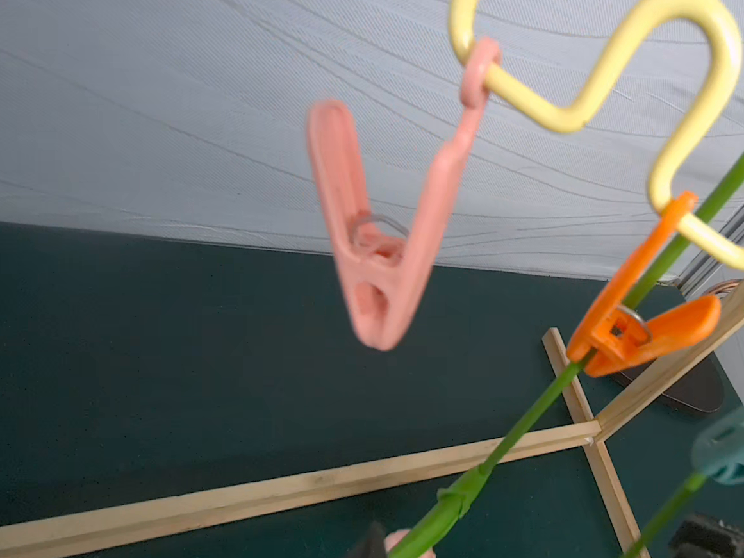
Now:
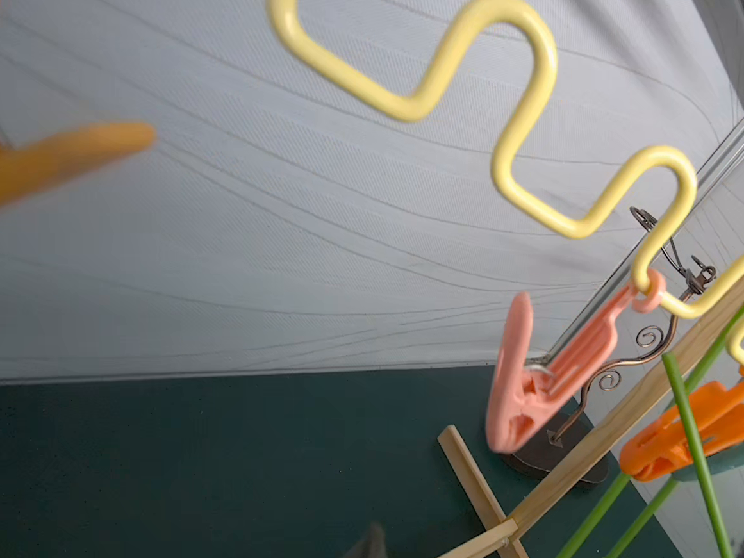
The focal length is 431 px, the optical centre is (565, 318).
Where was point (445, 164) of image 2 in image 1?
[547, 54]
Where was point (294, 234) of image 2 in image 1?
[414, 131]
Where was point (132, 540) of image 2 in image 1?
[298, 366]
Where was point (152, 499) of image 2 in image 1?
[313, 341]
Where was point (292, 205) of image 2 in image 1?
[409, 102]
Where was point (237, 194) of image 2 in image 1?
[364, 92]
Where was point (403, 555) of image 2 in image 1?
[494, 428]
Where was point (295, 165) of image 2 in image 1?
[406, 61]
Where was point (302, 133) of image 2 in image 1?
[409, 27]
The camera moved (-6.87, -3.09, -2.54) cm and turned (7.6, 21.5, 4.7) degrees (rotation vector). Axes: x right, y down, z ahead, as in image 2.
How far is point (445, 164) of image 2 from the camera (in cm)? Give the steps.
In image 1: (547, 54)
Lens distortion: small, but non-square pixels can throw off triangulation
Depth by eye ≈ 41.9 cm
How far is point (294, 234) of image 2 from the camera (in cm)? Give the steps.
In image 1: (414, 131)
Lens distortion: small, but non-square pixels can throw off triangulation
Depth by eye ≈ 38.0 cm
